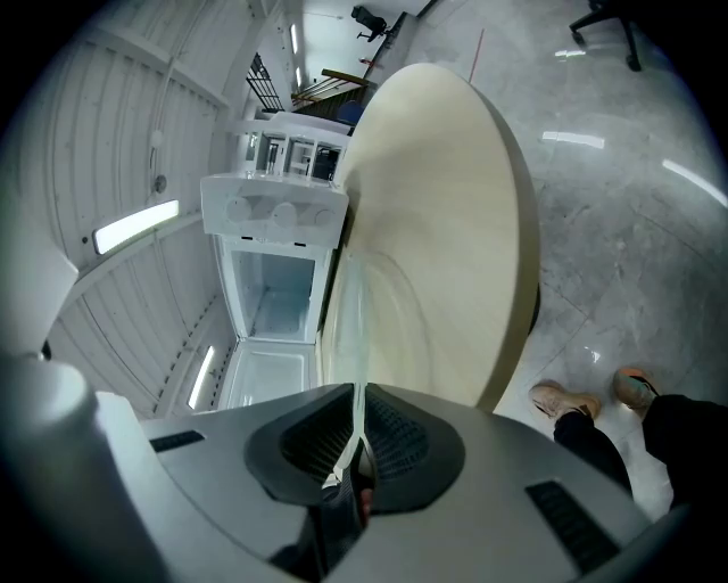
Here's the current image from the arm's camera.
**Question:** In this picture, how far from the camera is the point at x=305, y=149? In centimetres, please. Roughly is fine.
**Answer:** Approximately 232 centimetres.

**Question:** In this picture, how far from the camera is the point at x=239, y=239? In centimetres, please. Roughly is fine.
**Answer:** Approximately 27 centimetres.

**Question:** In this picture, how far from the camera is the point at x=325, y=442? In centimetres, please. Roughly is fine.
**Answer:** Approximately 8 centimetres.

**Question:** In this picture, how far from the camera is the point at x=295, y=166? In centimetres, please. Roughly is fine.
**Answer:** Approximately 250 centimetres.

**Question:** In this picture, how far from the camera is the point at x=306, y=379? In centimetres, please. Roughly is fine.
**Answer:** Approximately 41 centimetres.

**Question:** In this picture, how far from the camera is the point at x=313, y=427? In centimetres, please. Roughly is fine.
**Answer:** Approximately 7 centimetres.

